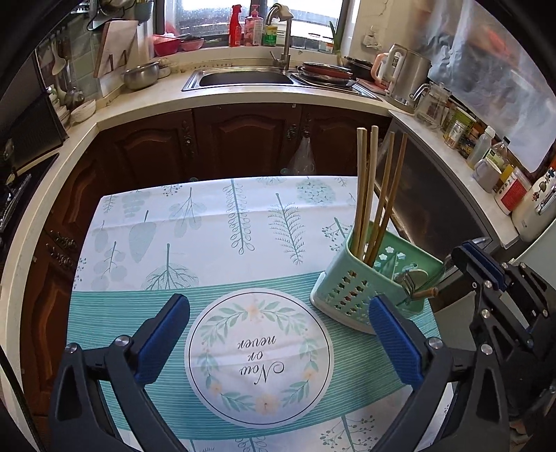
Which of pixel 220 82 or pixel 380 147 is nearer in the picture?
pixel 220 82

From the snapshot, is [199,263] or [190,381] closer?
[190,381]

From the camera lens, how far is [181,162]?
668 mm

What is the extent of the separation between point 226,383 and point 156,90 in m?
0.90

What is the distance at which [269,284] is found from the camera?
1.017ft

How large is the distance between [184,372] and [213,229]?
0.23 metres

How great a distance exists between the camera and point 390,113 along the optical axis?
2.032 feet

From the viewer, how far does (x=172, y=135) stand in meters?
0.58

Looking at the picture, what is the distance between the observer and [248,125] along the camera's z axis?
2.067 feet

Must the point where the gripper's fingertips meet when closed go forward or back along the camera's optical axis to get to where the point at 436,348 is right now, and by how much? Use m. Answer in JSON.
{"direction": "back", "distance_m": 0.070}

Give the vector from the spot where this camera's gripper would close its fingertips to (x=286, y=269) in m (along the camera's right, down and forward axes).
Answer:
(0.016, 0.018, 0.196)

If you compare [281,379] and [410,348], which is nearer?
[410,348]

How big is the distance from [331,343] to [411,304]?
123 millimetres

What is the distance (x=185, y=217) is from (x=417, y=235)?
0.72 m

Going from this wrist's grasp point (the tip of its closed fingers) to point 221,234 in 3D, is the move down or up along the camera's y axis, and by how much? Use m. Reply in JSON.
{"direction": "up", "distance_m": 0.038}

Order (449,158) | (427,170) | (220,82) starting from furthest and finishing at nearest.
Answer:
(220,82), (427,170), (449,158)

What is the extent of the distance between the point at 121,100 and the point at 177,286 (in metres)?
0.78

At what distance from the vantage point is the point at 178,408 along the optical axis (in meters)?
0.19

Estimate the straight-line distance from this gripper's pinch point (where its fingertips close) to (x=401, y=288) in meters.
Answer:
0.12

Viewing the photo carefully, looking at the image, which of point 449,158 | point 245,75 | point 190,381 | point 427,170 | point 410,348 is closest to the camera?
point 410,348

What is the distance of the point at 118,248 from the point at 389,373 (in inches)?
19.51

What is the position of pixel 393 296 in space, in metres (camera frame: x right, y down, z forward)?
(0.116, 0.061, 0.184)

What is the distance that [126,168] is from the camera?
0.61 meters

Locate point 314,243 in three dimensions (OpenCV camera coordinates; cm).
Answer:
(6.4, 1.2, 36.1)

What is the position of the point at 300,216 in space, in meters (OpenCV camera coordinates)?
(0.043, -0.036, 0.393)

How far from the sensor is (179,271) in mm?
306

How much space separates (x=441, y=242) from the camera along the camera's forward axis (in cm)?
53.6
